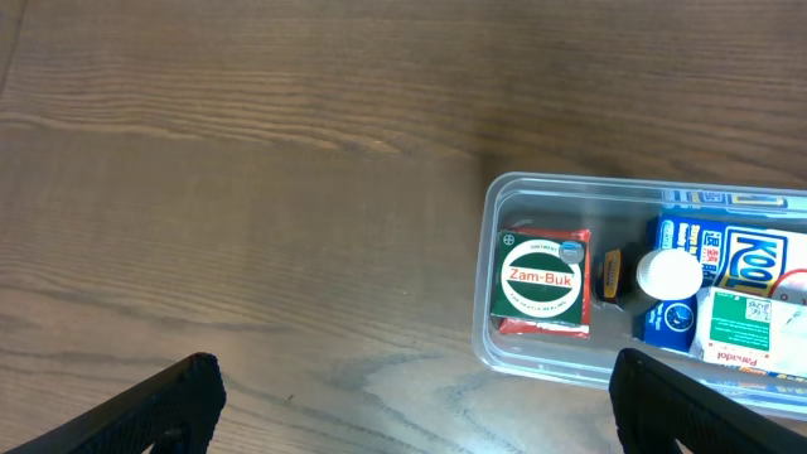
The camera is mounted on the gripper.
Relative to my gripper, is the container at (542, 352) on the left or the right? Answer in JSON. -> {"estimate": "right"}
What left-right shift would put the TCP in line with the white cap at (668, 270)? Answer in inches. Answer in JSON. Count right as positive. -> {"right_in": 6.3}
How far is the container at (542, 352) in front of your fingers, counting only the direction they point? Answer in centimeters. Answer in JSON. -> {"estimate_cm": 19.6}
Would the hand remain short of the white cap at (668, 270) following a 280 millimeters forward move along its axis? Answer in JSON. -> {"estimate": false}
